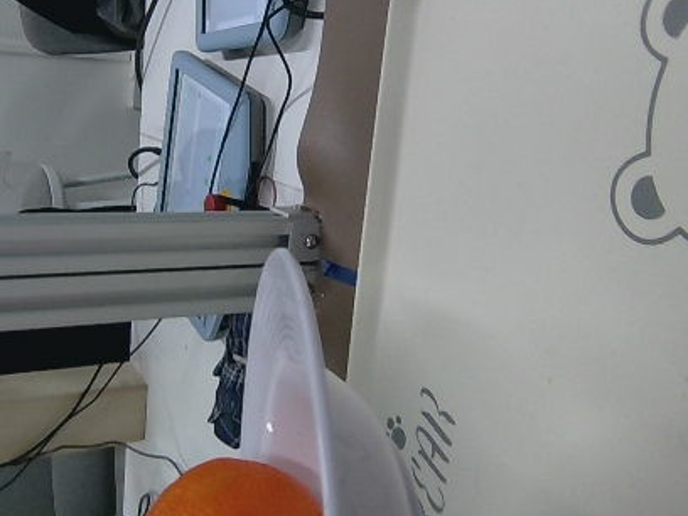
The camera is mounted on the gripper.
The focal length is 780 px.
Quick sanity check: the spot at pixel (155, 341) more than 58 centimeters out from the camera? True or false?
true

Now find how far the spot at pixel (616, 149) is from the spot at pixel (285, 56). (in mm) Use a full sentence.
Measured point to point, the spot at pixel (285, 56) and the spot at pixel (616, 149) are 485 millimeters apart.

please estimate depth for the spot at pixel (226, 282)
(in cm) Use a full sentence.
The depth of the spot at pixel (226, 282) is 49.0 centimeters.

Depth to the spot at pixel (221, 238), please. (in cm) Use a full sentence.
From the viewpoint of this photo, the spot at pixel (221, 238) is 48.6 centimeters away.

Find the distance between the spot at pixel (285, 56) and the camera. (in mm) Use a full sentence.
Looking through the camera, the spot at pixel (285, 56) is about 754 millimeters away.

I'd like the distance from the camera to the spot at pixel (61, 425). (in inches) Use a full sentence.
The spot at pixel (61, 425) has a depth from the camera of 43.8 inches.

